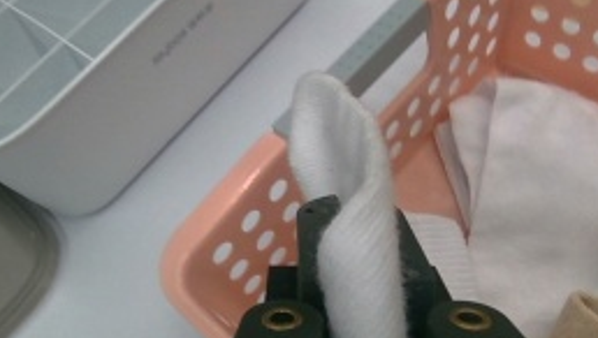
Question: Could you check if the point at (198, 158) is closer to the camera than 0.14m?
Answer: no

Question: dist the point at (198, 158) to the point at (423, 75)? (Unit: meters) Leave out the unit.
Answer: 0.134

Question: Please tell me whether the point at (383, 306) or the point at (272, 244) is farther from the camera.
Answer: point at (272, 244)

Question: How far does the point at (286, 93) lie from the point of view of this shot? (Unit: meters) Leave out the unit.
Answer: 0.299

Question: Estimate the camera's range to the point at (550, 251). (Unit: meters) Leave out the unit.
Answer: 0.205

Question: How far from the camera would you say the point at (423, 75) is? (Unit: meters) Leave out the unit.
Answer: 0.223

